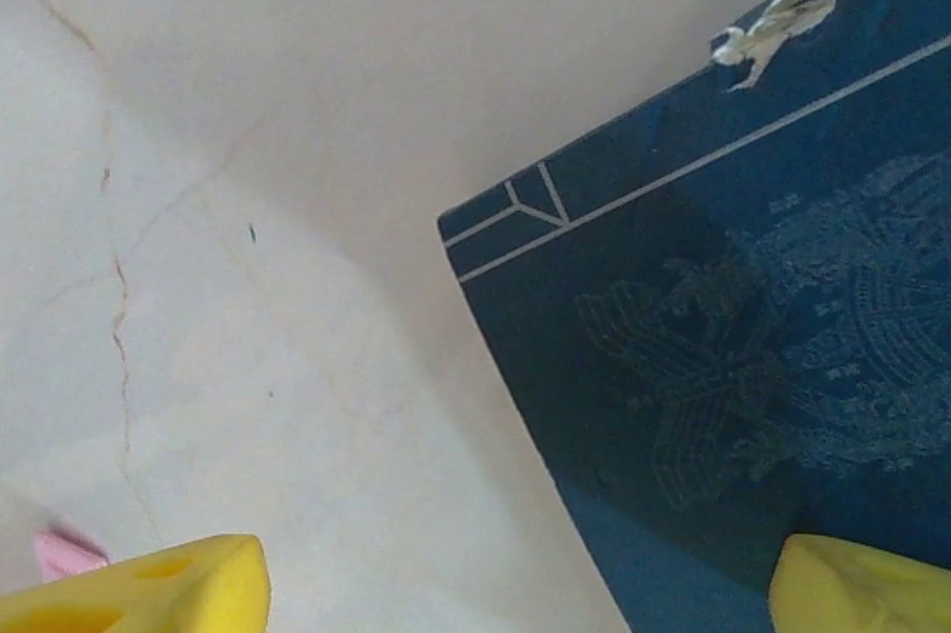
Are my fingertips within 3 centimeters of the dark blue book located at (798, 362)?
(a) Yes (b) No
(b)
